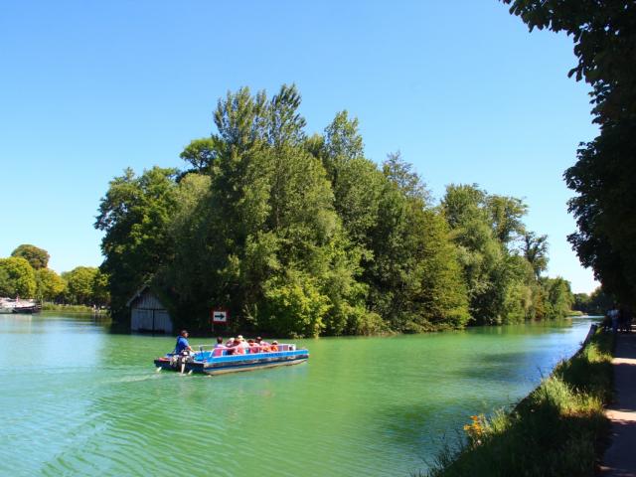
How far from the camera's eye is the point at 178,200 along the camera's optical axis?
164ft

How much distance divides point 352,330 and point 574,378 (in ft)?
123

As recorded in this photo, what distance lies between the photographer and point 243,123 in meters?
43.7

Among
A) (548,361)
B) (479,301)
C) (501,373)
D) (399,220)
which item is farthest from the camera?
(479,301)

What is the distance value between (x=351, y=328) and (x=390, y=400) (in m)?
32.6

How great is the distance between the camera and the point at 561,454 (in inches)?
260

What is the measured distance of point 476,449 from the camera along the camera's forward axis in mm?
7160

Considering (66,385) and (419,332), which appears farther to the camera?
(419,332)

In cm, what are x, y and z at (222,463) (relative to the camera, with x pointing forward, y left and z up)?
(1065, 187, -440)

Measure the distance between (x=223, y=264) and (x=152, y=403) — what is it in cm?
2649

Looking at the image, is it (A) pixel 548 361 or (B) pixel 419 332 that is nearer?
(A) pixel 548 361

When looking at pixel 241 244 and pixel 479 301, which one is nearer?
pixel 241 244

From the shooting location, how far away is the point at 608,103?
26.0 feet

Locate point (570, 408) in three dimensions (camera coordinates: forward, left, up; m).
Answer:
(9.95, -4.61, -3.11)

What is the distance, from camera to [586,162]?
42.6 feet

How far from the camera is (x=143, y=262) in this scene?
2301 inches

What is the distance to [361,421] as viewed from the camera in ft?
46.9

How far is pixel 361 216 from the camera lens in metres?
53.1

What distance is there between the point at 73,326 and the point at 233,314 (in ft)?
75.8

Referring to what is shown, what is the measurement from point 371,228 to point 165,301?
21376 millimetres

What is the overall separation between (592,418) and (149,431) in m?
9.70

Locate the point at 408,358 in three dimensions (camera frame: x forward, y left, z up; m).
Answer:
(30.84, -5.14, -6.77)

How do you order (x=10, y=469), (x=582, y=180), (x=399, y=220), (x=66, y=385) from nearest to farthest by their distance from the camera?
(x=10, y=469)
(x=582, y=180)
(x=66, y=385)
(x=399, y=220)
